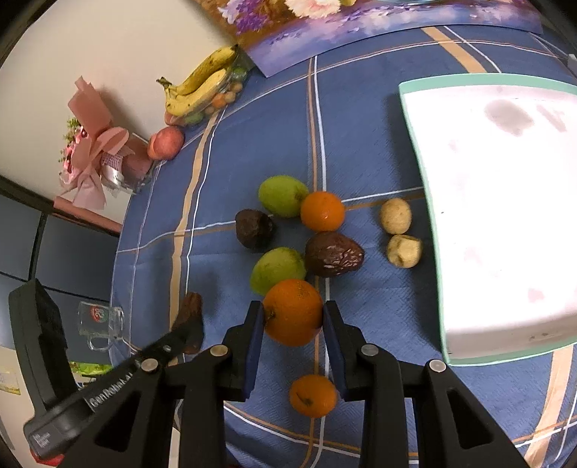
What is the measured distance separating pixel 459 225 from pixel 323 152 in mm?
146

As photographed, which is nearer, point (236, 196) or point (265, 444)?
point (265, 444)

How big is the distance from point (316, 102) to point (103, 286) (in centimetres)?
155.6

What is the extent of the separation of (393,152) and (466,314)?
0.478 feet

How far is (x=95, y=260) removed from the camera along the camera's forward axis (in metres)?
1.074

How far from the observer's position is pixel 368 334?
0.492 feet

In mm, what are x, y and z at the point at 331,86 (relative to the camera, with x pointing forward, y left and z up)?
(248, -53, 191)

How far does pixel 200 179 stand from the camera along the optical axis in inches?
13.60

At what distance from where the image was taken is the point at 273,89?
1.052ft

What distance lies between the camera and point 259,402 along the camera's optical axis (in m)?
0.173

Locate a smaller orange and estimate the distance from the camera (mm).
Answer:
(313, 395), 124 mm

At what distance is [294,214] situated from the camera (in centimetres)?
20.4

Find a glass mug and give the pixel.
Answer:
(101, 324)

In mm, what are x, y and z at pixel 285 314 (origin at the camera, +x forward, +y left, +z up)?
(112, 2, -41)

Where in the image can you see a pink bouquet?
(93,156)

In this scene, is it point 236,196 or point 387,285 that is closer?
point 387,285

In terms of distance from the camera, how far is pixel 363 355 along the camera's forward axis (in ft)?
0.230

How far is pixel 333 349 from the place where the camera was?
86 millimetres

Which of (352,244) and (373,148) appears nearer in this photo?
(352,244)

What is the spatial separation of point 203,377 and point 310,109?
0.933ft
